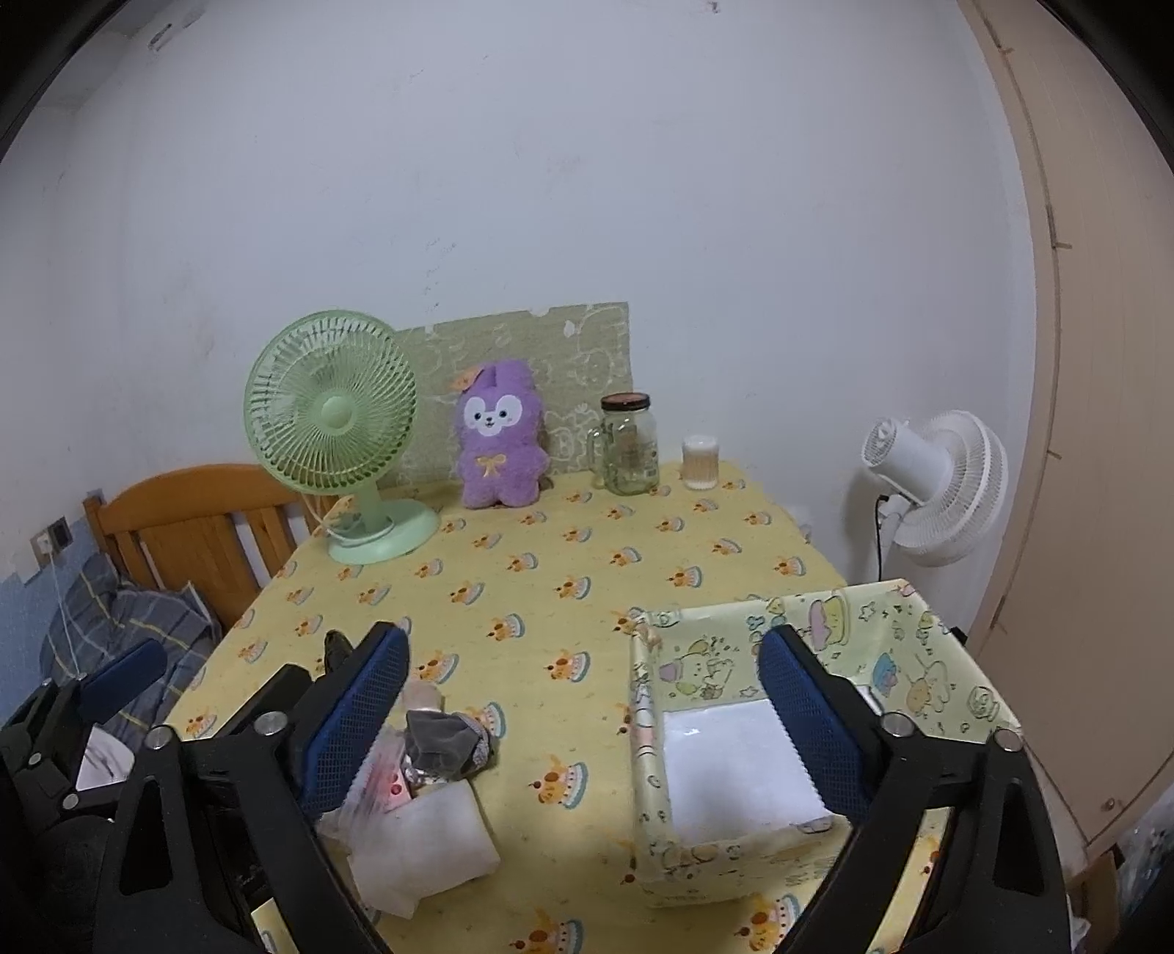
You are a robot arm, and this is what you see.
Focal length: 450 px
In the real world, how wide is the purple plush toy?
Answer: 0.12 meters.
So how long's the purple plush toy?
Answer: 0.22 meters.
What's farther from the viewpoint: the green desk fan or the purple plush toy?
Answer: The purple plush toy.
